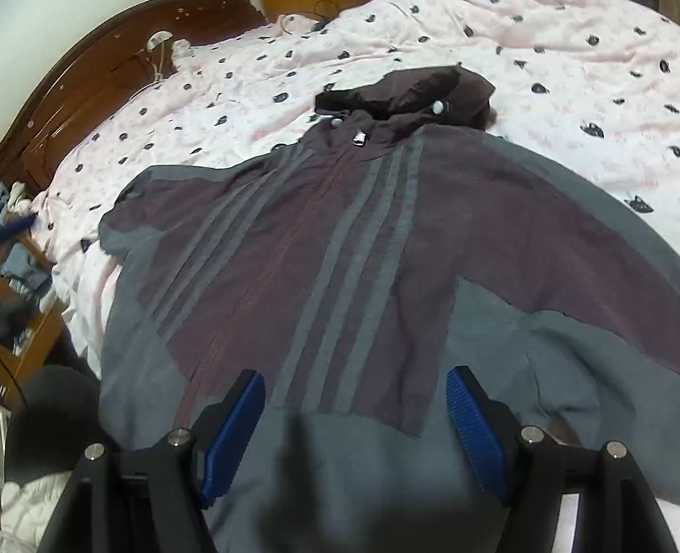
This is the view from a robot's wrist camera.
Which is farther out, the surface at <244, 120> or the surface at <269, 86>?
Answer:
The more distant is the surface at <269, 86>.
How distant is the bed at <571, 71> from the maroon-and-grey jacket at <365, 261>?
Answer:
Close to 51.9 centimetres.
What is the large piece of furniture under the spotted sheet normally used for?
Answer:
It is normally used for sleeping or resting on.
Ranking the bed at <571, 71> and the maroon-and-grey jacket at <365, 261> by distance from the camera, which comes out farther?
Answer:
The bed lies farther out.
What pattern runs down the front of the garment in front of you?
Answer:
Stripes
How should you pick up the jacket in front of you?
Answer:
Pinch a fold of the fabric firmly and lift it slowly so it doesn't snag or slip.
